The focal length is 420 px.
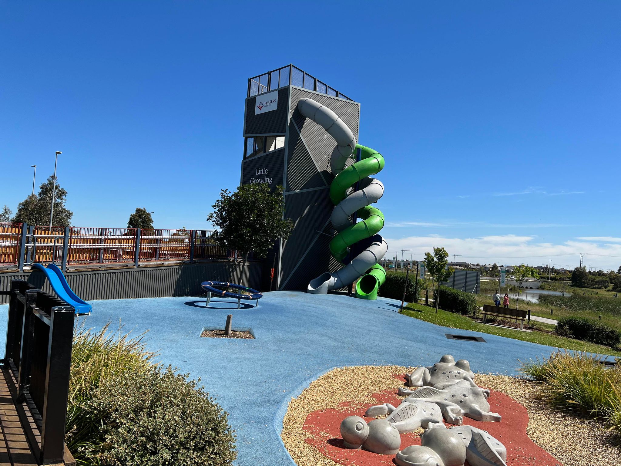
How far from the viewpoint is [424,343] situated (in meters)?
13.9

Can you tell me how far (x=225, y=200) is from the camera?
2016cm

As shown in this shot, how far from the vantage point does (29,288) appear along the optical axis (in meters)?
3.96

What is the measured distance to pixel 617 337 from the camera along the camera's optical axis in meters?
21.2

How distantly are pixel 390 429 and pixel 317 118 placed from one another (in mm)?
20197

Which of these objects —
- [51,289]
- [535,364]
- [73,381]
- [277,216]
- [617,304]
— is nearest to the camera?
[73,381]

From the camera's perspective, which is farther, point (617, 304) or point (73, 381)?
point (617, 304)

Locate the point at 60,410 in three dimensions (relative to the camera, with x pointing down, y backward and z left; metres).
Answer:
(1.24, -2.90, 1.74)

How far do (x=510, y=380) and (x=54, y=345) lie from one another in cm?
991

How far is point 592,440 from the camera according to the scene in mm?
6316

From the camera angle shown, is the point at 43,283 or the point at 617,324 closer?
the point at 43,283

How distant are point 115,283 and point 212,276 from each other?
5.33 meters

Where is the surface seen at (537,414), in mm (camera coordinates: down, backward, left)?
(3252, -7453, -4072)

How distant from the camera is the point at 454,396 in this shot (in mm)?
7164

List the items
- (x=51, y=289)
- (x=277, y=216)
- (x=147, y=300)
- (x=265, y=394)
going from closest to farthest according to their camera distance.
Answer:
(x=265, y=394) → (x=51, y=289) → (x=147, y=300) → (x=277, y=216)

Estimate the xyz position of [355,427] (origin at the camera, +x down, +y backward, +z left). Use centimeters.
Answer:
(244, -523, -57)

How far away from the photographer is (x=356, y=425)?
17.2 ft

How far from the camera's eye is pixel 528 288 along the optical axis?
73938 mm

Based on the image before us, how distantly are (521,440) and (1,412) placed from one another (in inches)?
260

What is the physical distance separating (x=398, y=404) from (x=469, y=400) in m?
1.20

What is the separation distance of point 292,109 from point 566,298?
34490 millimetres

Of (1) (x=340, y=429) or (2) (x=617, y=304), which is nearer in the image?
(1) (x=340, y=429)

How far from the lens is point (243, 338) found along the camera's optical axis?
10.8 meters
